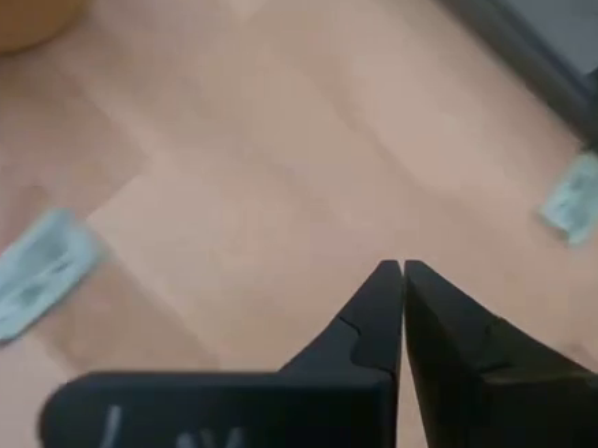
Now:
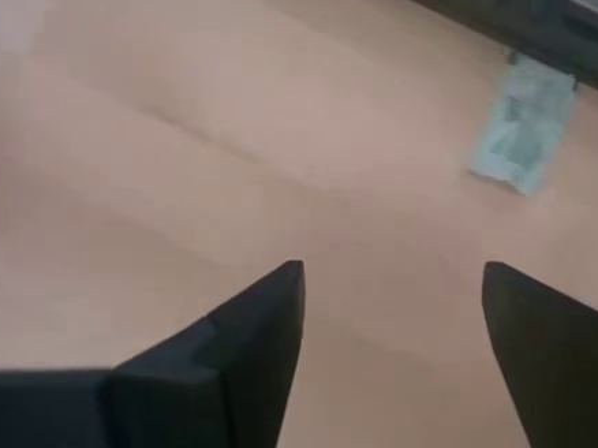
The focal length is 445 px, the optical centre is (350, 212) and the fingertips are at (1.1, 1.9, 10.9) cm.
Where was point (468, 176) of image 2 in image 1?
[537, 218]
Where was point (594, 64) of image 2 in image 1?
out of view
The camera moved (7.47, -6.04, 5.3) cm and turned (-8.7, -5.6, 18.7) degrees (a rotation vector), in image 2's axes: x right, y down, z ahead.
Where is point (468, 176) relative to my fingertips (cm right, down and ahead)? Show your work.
Same point in image 1: (537, 218)
Lens distortion: small
Corrected for the turn = (537, 218) rotated by (8.7, 5.6, -18.7) degrees = (574, 78)
Parallax in x = 574 − 468 = 106 px
Pixels from centre = 574 − 350 = 224 px
Depth = (focal length × move right − pixels from centre × move ahead) / parallax = (445 × 7.47 − 224 × 5.3) / 106 = (3324.15 − 1187.2) / 106 = 2136.95 / 106 = 20.2 cm
Right of the camera = (x − centre x) × depth / focal length = (468 − 350) × 20.2 / 445 = 5.4 cm
Down from the camera = (y − centre y) × depth / focal length = (176 − 212) × 20.2 / 445 = -1.6 cm
From the fingertips = (right, down, depth) − fingertips = (5.4, -1.6, 20.2) − (1.1, 1.9, 10.9) = (4.3, -3.5, 9.3) cm
Between the fingers? no
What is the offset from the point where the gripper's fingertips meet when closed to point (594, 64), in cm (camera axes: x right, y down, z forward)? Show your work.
Same point in image 1: out of view, so can't triangulate
Estimated depth ≈ 19.3 cm
Right of the camera = (x − centre x) × depth / focal length = (594 − 350) × 19.3 / 445 = 10.6 cm
Down from the camera = (y − centre y) × depth / focal length = (64 − 212) × 19.3 / 445 = -6.4 cm
From the fingertips = (right, down, depth) − fingertips = (10.6, -6.4, 19.3) − (1.1, 1.9, 10.9) = (9.5, -8.3, 8.4) cm
Between the fingers? no
